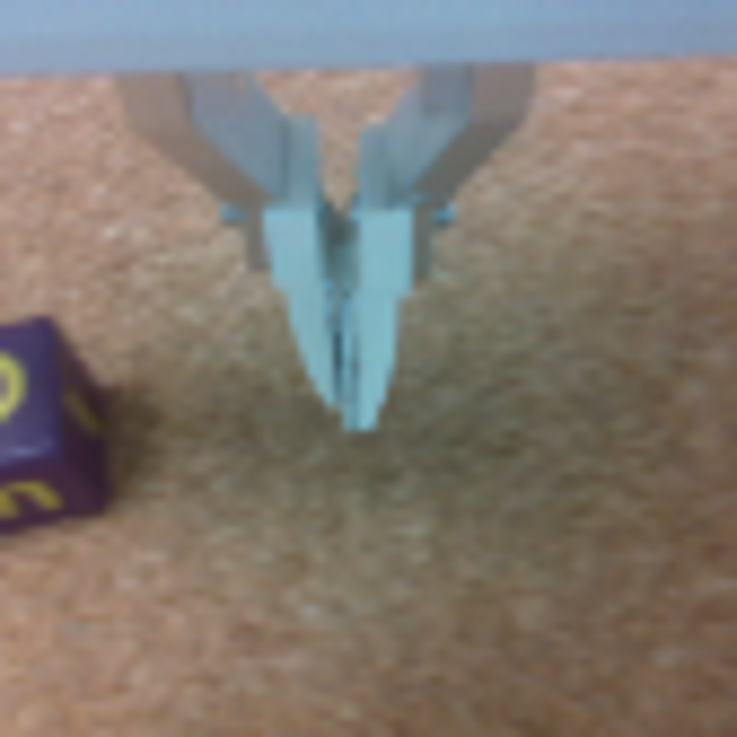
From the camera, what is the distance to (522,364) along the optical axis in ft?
0.724

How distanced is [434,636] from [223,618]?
0.146ft

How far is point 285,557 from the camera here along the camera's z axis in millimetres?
202

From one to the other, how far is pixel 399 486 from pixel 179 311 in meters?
0.074

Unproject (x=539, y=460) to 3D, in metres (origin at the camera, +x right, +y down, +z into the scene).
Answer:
(0.037, 0.021, 0.208)

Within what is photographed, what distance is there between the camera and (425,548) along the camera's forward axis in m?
0.200

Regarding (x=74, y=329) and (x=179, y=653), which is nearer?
(x=179, y=653)

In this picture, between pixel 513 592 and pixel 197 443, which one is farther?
pixel 197 443

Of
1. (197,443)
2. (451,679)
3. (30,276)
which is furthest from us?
(30,276)

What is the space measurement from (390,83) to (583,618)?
0.160m

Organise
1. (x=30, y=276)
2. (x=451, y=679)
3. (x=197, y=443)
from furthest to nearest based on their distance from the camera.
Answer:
(x=30, y=276) > (x=197, y=443) > (x=451, y=679)

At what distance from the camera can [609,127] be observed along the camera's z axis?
0.253 meters

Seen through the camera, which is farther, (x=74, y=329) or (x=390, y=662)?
(x=74, y=329)

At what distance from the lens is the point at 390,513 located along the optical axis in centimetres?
20.5

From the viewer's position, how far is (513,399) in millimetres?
216

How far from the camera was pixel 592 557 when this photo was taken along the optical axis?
19.6 cm

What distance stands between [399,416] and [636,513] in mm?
57

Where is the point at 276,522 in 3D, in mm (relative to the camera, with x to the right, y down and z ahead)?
(-23, 34, 206)

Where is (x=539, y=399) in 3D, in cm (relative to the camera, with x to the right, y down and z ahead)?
(3.8, 0.7, 21.6)

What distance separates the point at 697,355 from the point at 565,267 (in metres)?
0.039

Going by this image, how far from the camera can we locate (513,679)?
185mm

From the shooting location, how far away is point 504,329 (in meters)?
0.226
